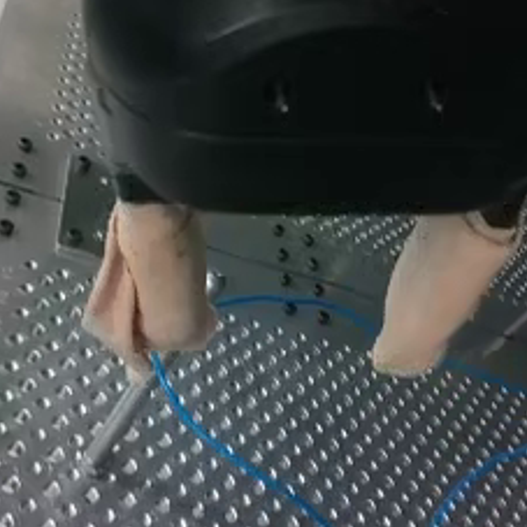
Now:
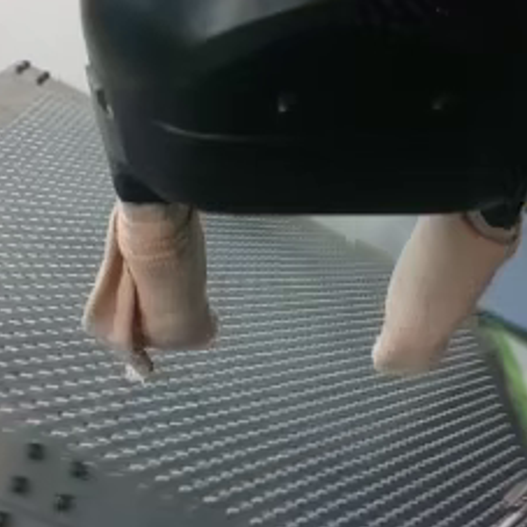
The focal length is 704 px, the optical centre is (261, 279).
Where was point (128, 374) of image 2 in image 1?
hidden
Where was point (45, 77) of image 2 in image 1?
out of view
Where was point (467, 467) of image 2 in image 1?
out of view
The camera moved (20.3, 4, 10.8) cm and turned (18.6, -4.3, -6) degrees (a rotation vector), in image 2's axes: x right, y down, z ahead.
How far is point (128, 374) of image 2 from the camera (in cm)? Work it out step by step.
Same point in image 1: hidden, so can't triangulate
Depth: about 58.3 cm
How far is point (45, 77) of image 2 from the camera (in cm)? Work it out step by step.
Same point in image 1: out of view, so can't triangulate
Depth: about 100.8 cm
